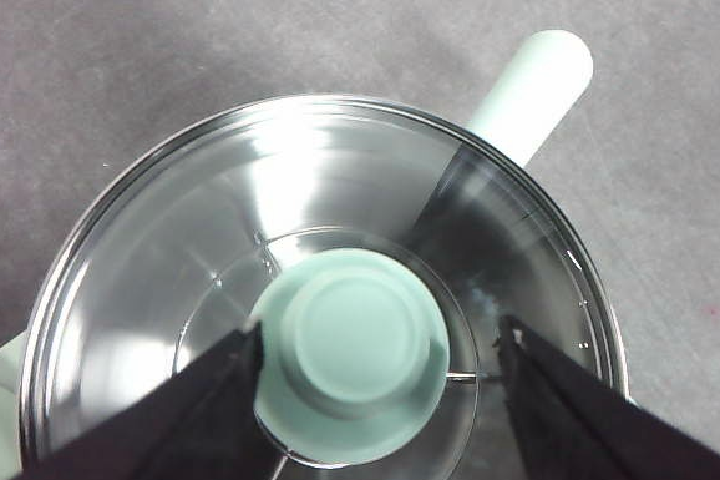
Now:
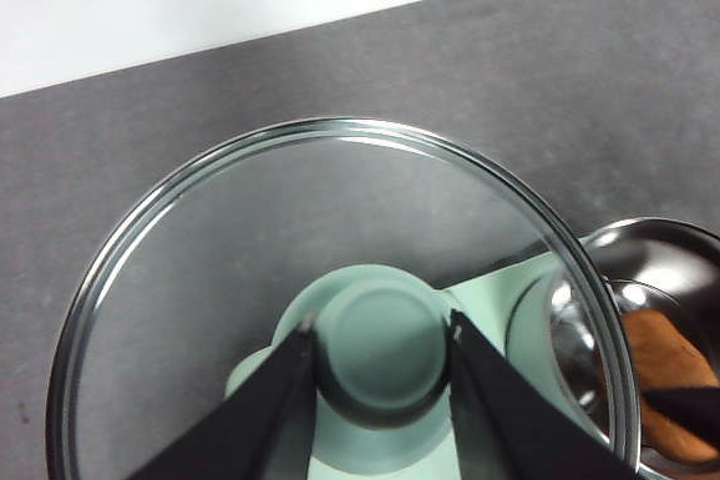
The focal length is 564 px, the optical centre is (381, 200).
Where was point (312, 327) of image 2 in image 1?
on the gripper
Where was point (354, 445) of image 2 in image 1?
moved
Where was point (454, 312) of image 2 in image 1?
on the gripper
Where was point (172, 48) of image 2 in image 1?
out of view
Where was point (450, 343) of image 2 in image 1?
on the gripper
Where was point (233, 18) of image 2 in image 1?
out of view
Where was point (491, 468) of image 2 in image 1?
on the gripper
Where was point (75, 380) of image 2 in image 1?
moved
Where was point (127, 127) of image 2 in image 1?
out of view
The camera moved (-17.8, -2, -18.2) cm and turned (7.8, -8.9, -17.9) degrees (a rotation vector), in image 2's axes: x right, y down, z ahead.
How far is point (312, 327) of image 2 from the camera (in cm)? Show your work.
In image 1: it moves with the camera, so can't triangulate
Depth by eye ≈ 11.6 cm
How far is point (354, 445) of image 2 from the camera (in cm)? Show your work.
In image 1: it moved, so can't triangulate
Depth by eye ≈ 11.9 cm
